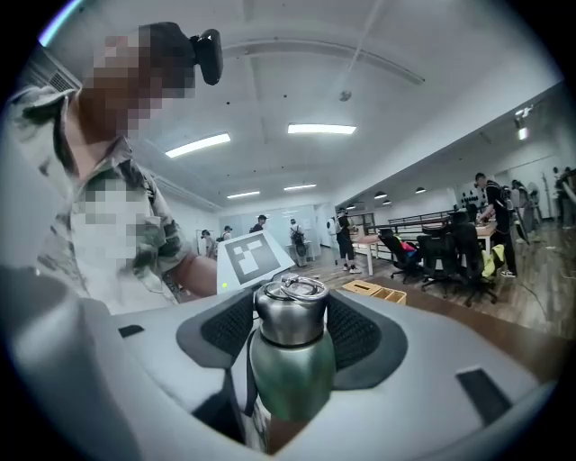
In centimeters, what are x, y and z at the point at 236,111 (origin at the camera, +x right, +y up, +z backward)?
(-107.0, 223.3, -213.0)

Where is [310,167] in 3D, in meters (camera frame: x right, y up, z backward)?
(0.789, 2.240, -5.180)

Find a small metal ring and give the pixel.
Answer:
[301,289]

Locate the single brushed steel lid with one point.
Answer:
[290,316]

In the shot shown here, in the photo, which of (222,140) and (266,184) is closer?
(222,140)

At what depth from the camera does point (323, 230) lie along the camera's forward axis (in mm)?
6204

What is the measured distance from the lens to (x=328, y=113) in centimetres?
249.2

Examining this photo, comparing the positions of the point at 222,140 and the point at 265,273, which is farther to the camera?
the point at 222,140

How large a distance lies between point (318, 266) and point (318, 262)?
61.2cm

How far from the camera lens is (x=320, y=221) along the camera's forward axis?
6165 mm

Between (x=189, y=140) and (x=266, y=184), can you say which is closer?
(x=189, y=140)

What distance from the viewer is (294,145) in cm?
363.6

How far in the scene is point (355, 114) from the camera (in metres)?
2.452

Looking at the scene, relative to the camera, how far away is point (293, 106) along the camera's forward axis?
2.267m

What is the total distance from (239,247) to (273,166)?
499.2 cm

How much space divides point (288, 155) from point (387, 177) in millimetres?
2985

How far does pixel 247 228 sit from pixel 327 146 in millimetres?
4344

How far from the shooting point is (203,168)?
3824mm

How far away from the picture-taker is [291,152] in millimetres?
3969
